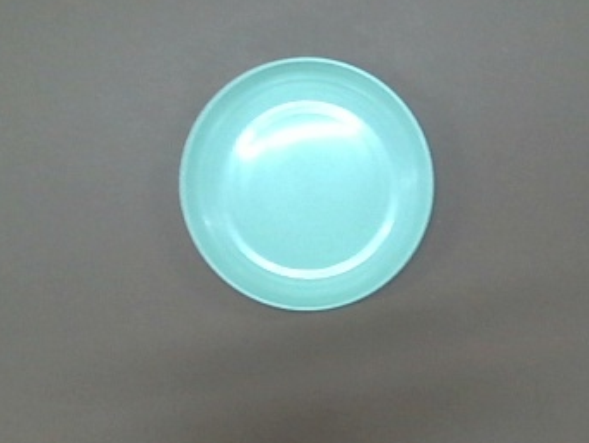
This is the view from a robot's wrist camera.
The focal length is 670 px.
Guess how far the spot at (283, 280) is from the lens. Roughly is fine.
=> 54 centimetres
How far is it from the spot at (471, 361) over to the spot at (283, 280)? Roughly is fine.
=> 17 centimetres
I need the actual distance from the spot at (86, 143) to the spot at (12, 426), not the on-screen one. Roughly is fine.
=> 25 centimetres
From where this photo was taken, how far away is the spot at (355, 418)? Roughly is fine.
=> 56 centimetres
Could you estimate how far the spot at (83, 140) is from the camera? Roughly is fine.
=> 55 centimetres
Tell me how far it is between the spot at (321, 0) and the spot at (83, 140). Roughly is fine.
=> 22 centimetres
